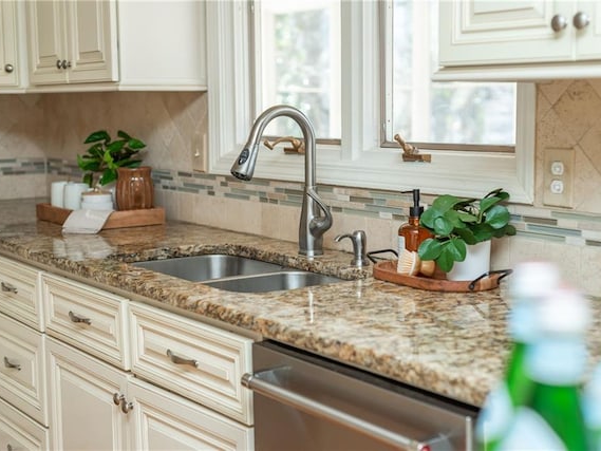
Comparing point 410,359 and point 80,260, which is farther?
point 80,260

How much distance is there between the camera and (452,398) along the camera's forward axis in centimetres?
136

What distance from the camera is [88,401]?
2.43m

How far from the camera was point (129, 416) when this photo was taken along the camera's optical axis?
7.31 ft

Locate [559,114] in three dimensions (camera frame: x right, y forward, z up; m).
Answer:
(0.54, 1.91, 0.23)

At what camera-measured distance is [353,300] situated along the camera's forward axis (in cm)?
186

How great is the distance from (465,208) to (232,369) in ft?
2.05

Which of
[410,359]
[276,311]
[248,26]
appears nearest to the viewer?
[410,359]

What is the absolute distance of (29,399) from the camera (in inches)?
110

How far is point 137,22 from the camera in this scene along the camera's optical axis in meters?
2.85

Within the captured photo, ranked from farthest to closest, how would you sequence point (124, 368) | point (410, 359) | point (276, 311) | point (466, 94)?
point (466, 94)
point (124, 368)
point (276, 311)
point (410, 359)

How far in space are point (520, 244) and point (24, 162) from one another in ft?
8.77

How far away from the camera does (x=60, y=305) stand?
252cm

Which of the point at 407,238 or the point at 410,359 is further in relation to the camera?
the point at 407,238

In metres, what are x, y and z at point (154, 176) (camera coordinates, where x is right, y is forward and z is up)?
(-0.53, 3.33, 0.18)

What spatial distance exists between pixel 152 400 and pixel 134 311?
21 centimetres

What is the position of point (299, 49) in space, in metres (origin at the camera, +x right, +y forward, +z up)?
(-0.01, 5.07, 0.97)

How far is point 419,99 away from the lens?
16.3ft

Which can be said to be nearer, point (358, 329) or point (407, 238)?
point (358, 329)

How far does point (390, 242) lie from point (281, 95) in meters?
2.21

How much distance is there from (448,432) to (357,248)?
0.96 metres

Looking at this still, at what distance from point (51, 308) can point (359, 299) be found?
1.09m

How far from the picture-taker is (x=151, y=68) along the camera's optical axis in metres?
2.88
